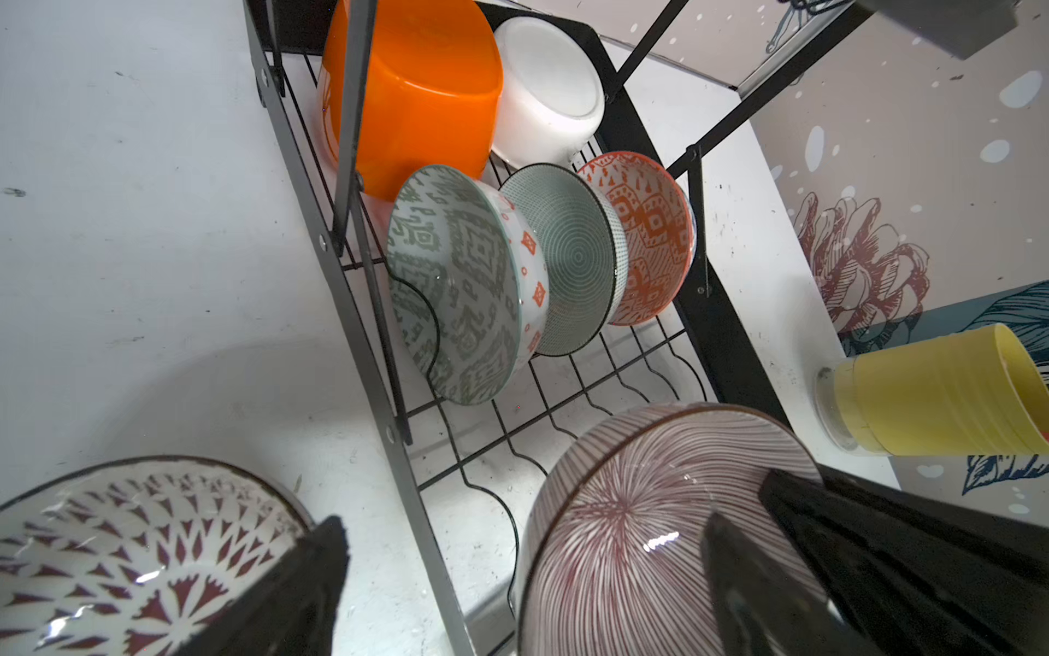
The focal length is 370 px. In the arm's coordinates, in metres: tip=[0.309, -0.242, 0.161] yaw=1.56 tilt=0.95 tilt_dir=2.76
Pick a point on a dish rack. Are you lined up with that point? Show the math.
Dish rack: at (471, 458)
Where the gripper would land if it went straight down: (402, 505)
Error right in the picture ≈ 0.042 m
Error up in the picture ≈ 0.024 m
Picture right, in the arm's axes = (cos(yaw), sin(yaw)) = (cos(1.56), sin(1.56)) = (0.011, 1.000)
Picture up, in the arm's axes = (-sin(yaw), cos(yaw)) = (-1.000, 0.011)
Move = error right · picture right + error up · picture up = 0.042 · (0.011, 1.000) + 0.024 · (-1.000, 0.011) = (-0.024, 0.042) m
Goal = tip + move = (0.309, -0.242) + (-0.024, 0.042) = (0.285, -0.200) m
Distance to move = √((-0.024)² + 0.042²) = 0.048 m
Lined up (within 0.02 m)? 0.048 ≥ 0.02, so no
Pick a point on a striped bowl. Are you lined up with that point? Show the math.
Striped bowl: at (610, 586)
Where the gripper would land if it went straight down: (402, 505)
Error right in the picture ≈ 0.064 m
Error up in the picture ≈ -0.025 m
Picture right, in the arm's axes = (cos(yaw), sin(yaw)) = (cos(1.56), sin(1.56)) = (0.011, 1.000)
Picture up, in the arm's axes = (-sin(yaw), cos(yaw)) = (-1.000, 0.011)
Move = error right · picture right + error up · picture up = 0.064 · (0.011, 1.000) + (-0.025) · (-1.000, 0.011) = (0.026, 0.064) m
Goal = tip + move = (0.309, -0.242) + (0.026, 0.064) = (0.335, -0.178) m
Distance to move = √(0.026² + 0.064²) = 0.069 m
Lined up (within 0.02 m)? 0.069 ≥ 0.02, so no
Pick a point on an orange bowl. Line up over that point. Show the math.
Orange bowl: at (435, 69)
Where the gripper would land if it went straight down: (402, 505)
Error right in the picture ≈ -0.027 m (measured parallel to the ground, though from here the point appears right of the landing spot)
Error up in the picture ≈ 0.199 m
Picture right, in the arm's axes = (cos(yaw), sin(yaw)) = (cos(1.56), sin(1.56)) = (0.011, 1.000)
Picture up, in the arm's axes = (-sin(yaw), cos(yaw)) = (-1.000, 0.011)
Move = error right · picture right + error up · picture up = -0.027 · (0.011, 1.000) + 0.199 · (-1.000, 0.011) = (-0.199, -0.025) m
Goal = tip + move = (0.309, -0.242) + (-0.199, -0.025) = (0.110, -0.267) m
Distance to move = √((-0.199)² + (-0.025)²) = 0.201 m
Lined up before the move (within 0.02 m)? 0.201 ≥ 0.02, so no
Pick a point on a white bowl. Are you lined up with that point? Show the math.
White bowl: at (551, 103)
Where the gripper would land if it went straight down: (402, 505)
Error right in the picture ≈ 0.061 m
Error up in the picture ≈ 0.251 m
Picture right, in the arm's axes = (cos(yaw), sin(yaw)) = (cos(1.56), sin(1.56)) = (0.011, 1.000)
Picture up, in the arm's axes = (-sin(yaw), cos(yaw)) = (-1.000, 0.011)
Move = error right · picture right + error up · picture up = 0.061 · (0.011, 1.000) + 0.251 · (-1.000, 0.011) = (-0.250, 0.064) m
Goal = tip + move = (0.309, -0.242) + (-0.250, 0.064) = (0.059, -0.178) m
Distance to move = √((-0.250)² + 0.064²) = 0.258 m
Lined up (within 0.02 m)? 0.258 ≥ 0.02, so no
